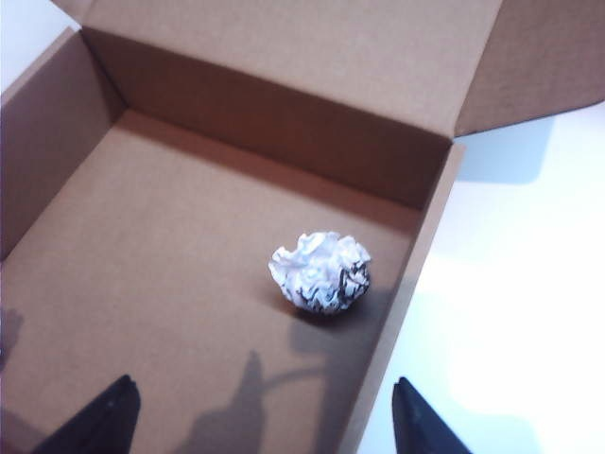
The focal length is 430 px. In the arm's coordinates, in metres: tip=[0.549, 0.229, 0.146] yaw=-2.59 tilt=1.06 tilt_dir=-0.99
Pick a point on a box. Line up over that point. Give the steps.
Box: pixel (183, 136)
Going straight down, the gripper lands at: (296, 429)
Offset right in the image ≈ -0.074 m
Offset up in the image ≈ 0.157 m
Image right, in the arm's axes = (cos(yaw), sin(yaw)) = (cos(-2.59), sin(-2.59)) = (-0.852, -0.524)
Image up, in the arm's axes = (-sin(yaw), cos(yaw)) = (0.524, -0.852)
Move = offset right · image right + offset up · image up = -0.074 · (-0.852, -0.524) + 0.157 · (0.524, -0.852) = (0.145, -0.095) m
Target = tip + move = (0.549, 0.229) + (0.145, -0.095) = (0.694, 0.134) m
Distance to move = √(0.145² + (-0.095)²) = 0.173 m
Lined up before the move (within 0.02 m)? 0.173 ≥ 0.02, so no
